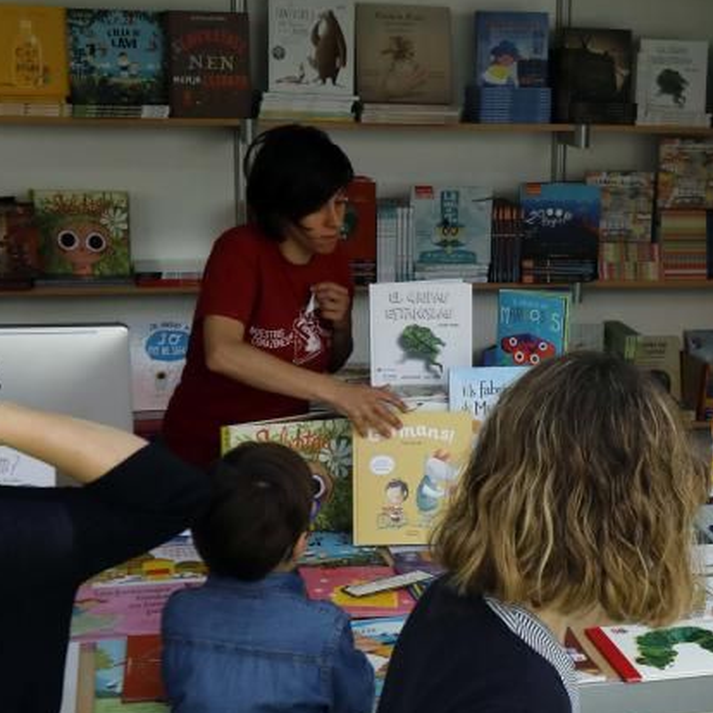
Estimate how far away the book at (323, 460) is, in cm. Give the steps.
Endpoints: (222, 450), (352, 450)
Actual size ~ 25.9 cm
Size in the image = 352 - 222 = 130 px
Focal length ~ 1360 px
Distance from the camera = focal length * actual size / size in the image = 1360 * 25.9 / 130 = 271.0 cm
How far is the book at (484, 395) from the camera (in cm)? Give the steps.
Endpoints: (449, 370), (529, 370)
Actual size ~ 15.8 cm
Size in the image = 529 - 449 = 80 px
Distance from the camera = focal length * actual size / size in the image = 1360 * 15.8 / 80 = 268.6 cm
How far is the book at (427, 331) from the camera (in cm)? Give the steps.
Endpoints: (419, 280), (419, 395)
Actual size ~ 22.6 cm
Size in the image = 395 - 280 = 115 px
Distance from the camera = focal length * actual size / size in the image = 1360 * 22.6 / 115 = 267.3 cm
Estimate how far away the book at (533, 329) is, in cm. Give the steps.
Endpoints: (529, 288), (529, 368)
Actual size ~ 16.0 cm
Size in the image = 368 - 288 = 80 px
Distance from the camera = focal length * actual size / size in the image = 1360 * 16.0 / 80 = 272.0 cm
